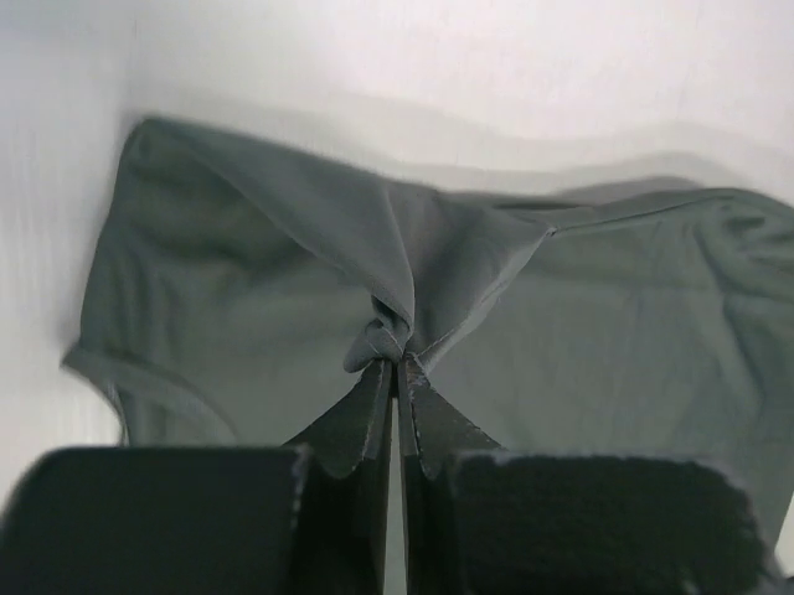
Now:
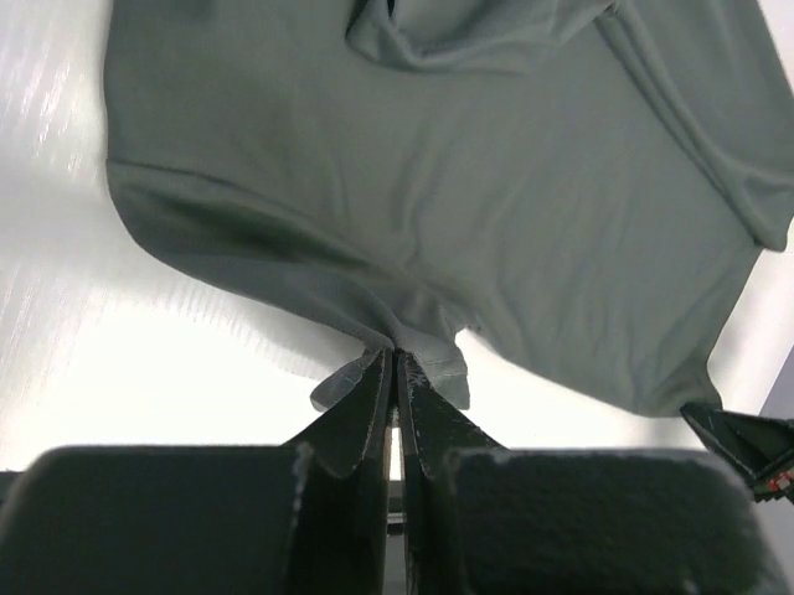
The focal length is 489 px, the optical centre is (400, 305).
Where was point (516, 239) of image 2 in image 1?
hidden
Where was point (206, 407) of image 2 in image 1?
out of view
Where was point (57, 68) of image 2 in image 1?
out of view
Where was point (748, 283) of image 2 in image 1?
out of view
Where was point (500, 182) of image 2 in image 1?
hidden
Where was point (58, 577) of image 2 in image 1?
on the gripper
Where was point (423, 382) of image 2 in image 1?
on the gripper
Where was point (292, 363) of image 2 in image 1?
out of view
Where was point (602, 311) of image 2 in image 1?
hidden
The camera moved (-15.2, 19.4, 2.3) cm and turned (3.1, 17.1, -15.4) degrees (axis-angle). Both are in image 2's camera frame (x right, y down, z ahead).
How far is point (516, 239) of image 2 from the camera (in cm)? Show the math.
In image 1: hidden, so can't triangulate
Depth by eye ≈ 28.8 cm
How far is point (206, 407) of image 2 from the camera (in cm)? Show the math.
In image 1: out of view, so can't triangulate
Depth by eye ≈ 21.5 cm
